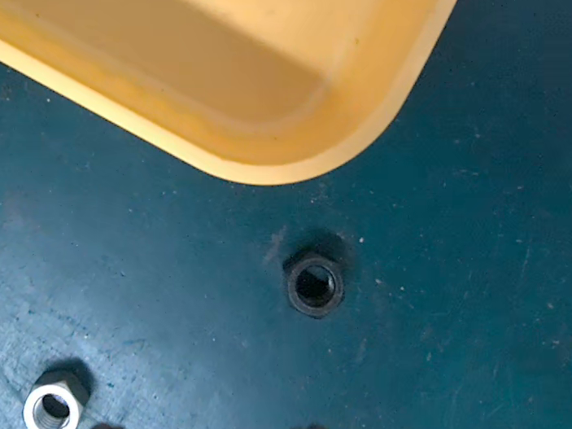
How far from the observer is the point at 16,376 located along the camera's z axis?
0.765ft

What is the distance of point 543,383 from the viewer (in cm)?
26.4

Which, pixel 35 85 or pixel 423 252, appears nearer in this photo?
pixel 35 85

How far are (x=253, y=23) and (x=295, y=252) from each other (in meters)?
0.094

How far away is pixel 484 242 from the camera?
0.255 metres

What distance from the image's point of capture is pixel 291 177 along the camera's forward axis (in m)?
0.181

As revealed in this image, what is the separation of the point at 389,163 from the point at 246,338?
93mm

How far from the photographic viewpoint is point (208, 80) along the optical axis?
22.8 cm

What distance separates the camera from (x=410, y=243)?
0.251 m

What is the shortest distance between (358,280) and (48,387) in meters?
0.137

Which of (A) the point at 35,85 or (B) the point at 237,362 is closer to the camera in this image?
(A) the point at 35,85

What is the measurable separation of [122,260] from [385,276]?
0.114m

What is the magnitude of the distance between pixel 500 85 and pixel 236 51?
114mm

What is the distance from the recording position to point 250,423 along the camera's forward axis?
0.249 metres

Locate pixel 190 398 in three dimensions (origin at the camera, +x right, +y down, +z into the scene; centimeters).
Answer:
(-4.3, 7.3, 24.4)

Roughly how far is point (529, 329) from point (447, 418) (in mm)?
49

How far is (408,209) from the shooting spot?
0.817 ft

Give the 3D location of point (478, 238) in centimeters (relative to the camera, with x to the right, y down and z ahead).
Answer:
(7.9, 0.8, 25.5)

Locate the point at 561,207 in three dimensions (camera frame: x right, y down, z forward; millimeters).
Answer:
(114, -5, 258)

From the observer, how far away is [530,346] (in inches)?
10.32

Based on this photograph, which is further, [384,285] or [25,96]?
[384,285]
